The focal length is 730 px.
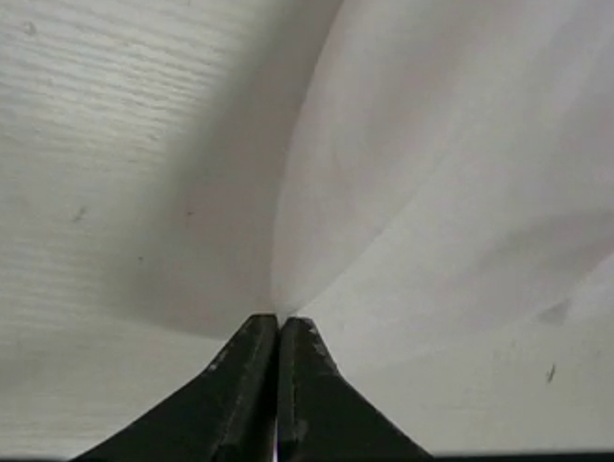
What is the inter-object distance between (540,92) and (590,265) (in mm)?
74

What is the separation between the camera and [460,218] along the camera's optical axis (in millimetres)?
249

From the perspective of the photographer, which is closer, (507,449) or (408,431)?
(408,431)

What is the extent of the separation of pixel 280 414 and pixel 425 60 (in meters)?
0.165

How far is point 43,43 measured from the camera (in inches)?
6.72

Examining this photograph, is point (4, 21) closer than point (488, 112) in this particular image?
Yes

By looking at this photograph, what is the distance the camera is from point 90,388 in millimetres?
182

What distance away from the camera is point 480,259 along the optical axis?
0.842ft

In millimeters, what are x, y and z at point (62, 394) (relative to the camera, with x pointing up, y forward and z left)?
(-40, 178, 61)

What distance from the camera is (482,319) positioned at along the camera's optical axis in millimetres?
259

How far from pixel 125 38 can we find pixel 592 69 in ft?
0.608

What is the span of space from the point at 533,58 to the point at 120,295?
16.9cm

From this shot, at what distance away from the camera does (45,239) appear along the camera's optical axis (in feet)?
0.569

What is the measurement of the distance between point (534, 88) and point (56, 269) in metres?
0.179

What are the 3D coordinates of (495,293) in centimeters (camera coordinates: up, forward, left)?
(-2.3, 26.2, -6.8)

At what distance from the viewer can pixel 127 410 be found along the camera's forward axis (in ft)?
0.616

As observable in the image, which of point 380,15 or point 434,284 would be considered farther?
point 434,284

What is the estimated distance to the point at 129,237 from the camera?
18.5 cm

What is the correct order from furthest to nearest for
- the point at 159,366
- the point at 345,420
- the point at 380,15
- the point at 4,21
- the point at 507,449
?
the point at 507,449 → the point at 380,15 → the point at 159,366 → the point at 4,21 → the point at 345,420

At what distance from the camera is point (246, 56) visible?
201 mm

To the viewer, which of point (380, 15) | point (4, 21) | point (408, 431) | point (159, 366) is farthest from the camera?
point (408, 431)

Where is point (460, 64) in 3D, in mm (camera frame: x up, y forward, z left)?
(55, 242, -51)

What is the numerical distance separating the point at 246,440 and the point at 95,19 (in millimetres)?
125
